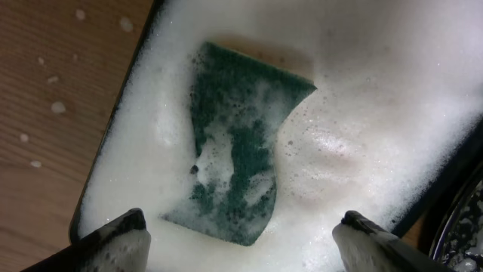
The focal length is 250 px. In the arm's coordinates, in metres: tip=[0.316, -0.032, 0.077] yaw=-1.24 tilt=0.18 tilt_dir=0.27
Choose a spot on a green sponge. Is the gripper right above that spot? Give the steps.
Green sponge: at (238, 143)
Where the gripper would land: (241, 162)
Gap right in the picture ≈ -0.001 m
Gap up in the picture ≈ 0.012 m
Picture right, in the arm's axes = (cos(yaw), sin(yaw)) = (cos(-1.24), sin(-1.24)) = (0.325, -0.946)
Picture up, in the arm's axes = (-sin(yaw), cos(yaw)) = (0.946, 0.325)
Move = gap right × picture right + gap up × picture up = -0.001 × (0.325, -0.946) + 0.012 × (0.946, 0.325) = (0.011, 0.005) m
Goal = tip + move = (0.316, -0.032) + (0.011, 0.005) = (0.327, -0.027) m
Length of the move = √(0.011² + 0.005²) = 0.012 m
Lined up (within 0.02 m)? 0.012 < 0.02, so yes
